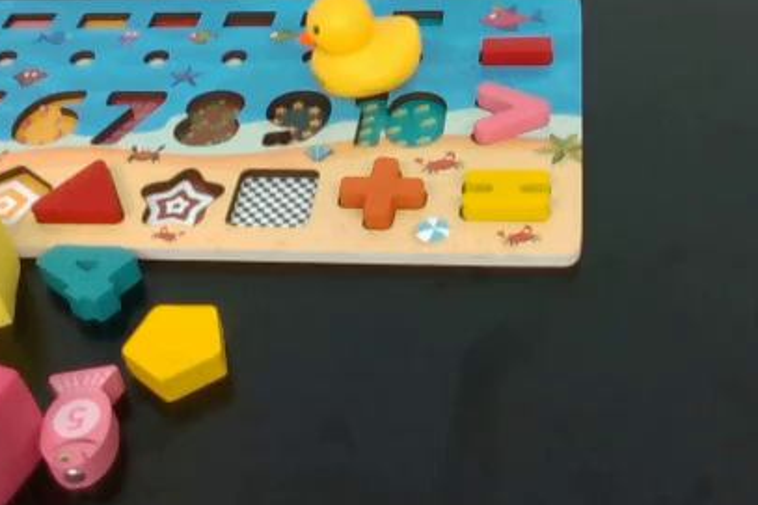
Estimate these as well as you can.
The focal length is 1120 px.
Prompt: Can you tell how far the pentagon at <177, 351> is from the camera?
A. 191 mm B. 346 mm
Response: B

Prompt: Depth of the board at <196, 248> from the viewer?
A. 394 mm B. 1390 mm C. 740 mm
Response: A

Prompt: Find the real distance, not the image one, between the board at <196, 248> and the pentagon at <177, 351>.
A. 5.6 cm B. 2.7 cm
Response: A

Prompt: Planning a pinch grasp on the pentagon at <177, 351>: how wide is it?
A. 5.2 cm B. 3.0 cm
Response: B

